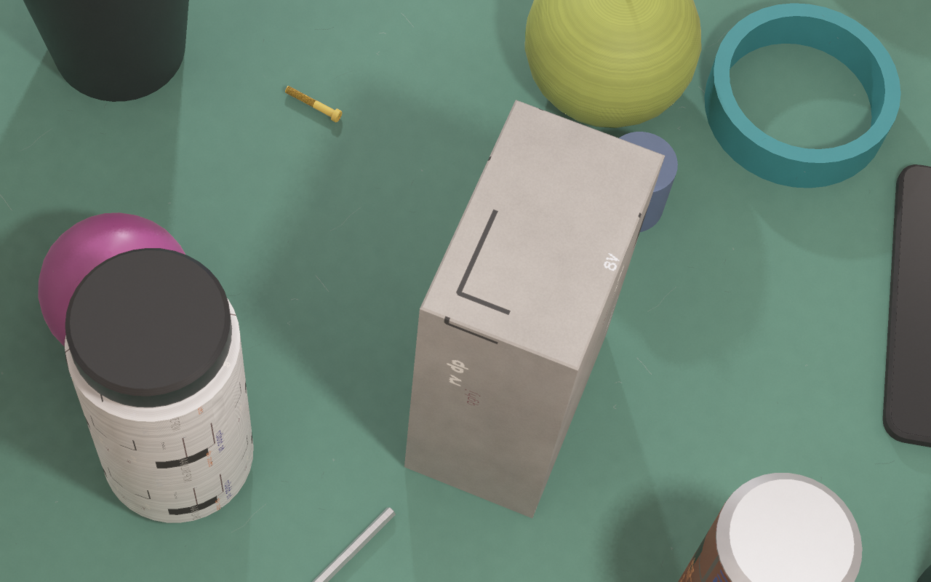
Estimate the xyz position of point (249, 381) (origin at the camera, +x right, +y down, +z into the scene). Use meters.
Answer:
(-0.096, 0.041, 0.784)

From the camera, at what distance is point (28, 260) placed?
2.634 feet

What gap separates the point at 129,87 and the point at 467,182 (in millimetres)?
167

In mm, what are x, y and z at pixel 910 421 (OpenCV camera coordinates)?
(200, 59, 787)

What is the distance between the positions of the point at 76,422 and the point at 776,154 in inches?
13.57

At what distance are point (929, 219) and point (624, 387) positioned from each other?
173 millimetres

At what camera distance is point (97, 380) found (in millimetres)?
628

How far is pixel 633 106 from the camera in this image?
2.651 ft

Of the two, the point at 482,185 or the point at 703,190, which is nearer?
the point at 482,185

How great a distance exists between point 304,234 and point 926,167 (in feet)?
0.988

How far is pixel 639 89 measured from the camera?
0.801m

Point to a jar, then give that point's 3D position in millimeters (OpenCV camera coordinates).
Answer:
(161,383), at (-109, 33, 628)

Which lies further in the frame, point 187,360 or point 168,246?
point 168,246

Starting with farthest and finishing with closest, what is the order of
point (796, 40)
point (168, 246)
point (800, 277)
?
1. point (796, 40)
2. point (800, 277)
3. point (168, 246)

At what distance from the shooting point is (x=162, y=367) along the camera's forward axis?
63.1cm

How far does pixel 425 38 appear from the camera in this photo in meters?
0.870

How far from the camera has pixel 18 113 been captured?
83.6cm

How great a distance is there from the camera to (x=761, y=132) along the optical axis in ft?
2.725
